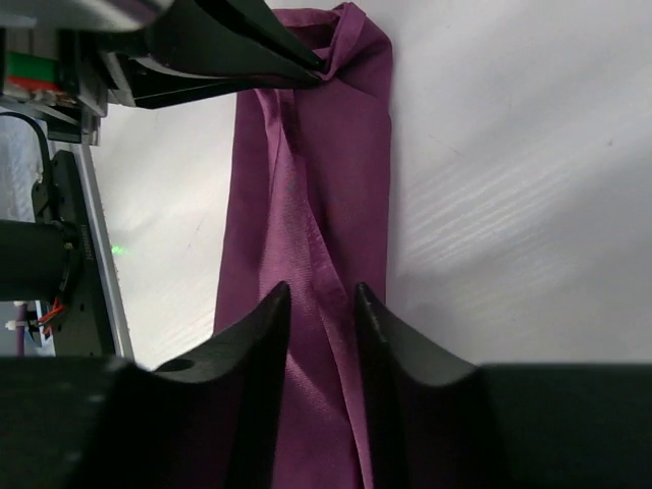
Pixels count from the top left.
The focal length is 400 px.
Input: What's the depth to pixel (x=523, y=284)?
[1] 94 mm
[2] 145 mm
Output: [2]
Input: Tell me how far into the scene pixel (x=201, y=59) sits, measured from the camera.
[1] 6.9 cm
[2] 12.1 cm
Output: [2]
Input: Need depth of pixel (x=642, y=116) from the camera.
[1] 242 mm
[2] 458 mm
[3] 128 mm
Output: [3]
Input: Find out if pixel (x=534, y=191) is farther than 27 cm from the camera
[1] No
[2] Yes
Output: [1]
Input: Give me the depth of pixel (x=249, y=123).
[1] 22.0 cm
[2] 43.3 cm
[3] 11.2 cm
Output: [1]
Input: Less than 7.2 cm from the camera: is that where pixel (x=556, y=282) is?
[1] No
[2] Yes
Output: [1]
